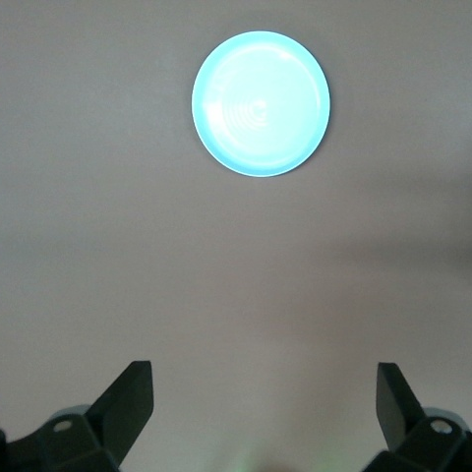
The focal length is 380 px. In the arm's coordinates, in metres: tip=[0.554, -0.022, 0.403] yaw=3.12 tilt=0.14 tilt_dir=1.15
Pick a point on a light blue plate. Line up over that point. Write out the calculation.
Light blue plate: pixel (262, 102)
Spot straight below the gripper: (296, 223)
Gap right in the image ~ -0.044 m
Gap up in the image ~ 0.170 m
Image right, in the arm's axes = (cos(yaw), sin(yaw)) = (cos(3.12), sin(3.12)) = (-1.000, 0.022)
Image up, in the arm's axes = (-sin(yaw), cos(yaw)) = (-0.022, -1.000)
Move = gap right * image right + gap up * image up = -0.044 * (-1.000, 0.022) + 0.170 * (-0.022, -1.000) = (0.040, -0.171) m
New position = tip + move = (0.554, -0.022) + (0.040, -0.171) = (0.594, -0.193) m
Distance to move = sqrt(0.040**2 + (-0.171)**2) = 0.176 m
Lined up before moving (within 0.02 m)? 0.176 >= 0.02, so no
